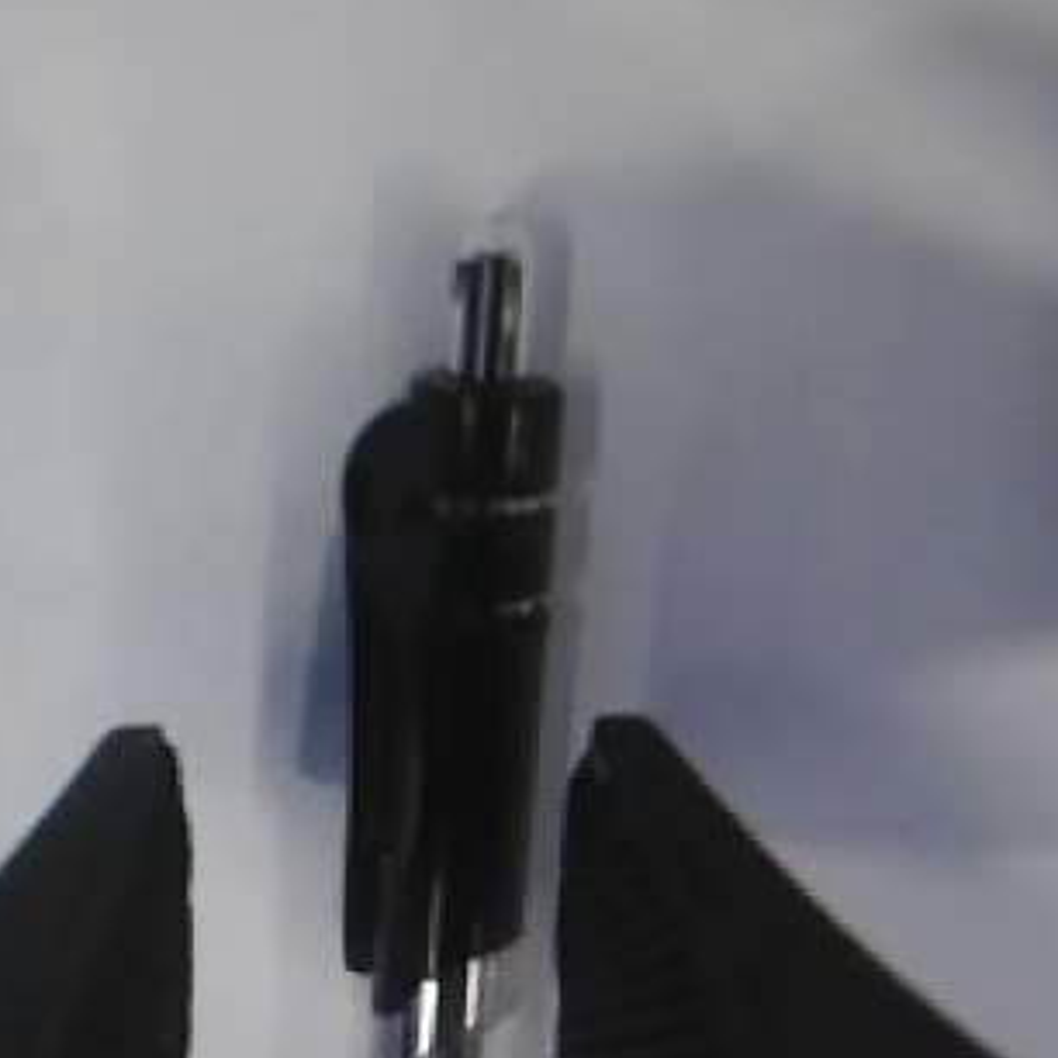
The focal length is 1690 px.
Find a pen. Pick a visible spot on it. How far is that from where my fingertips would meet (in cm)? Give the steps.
Where the fingertips would meet: at (362, 771), depth: about 12.1 cm
Pen: at (454, 471), depth: about 12.0 cm
Forward = object depth - fingertip depth = 12.0 - 12.1 = -0.1 cm
Right of the fingertips: about 0.7 cm
Down from the fingertips: about -2.1 cm
Distance = sqrt(forward^2 + right^2 + down^2) = sqrt((-0.1)^2 + 0.7^2 + (-2.1)^2) = 2.2 cm
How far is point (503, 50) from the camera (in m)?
0.12
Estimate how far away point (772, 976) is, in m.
0.08
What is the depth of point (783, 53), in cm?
12.0
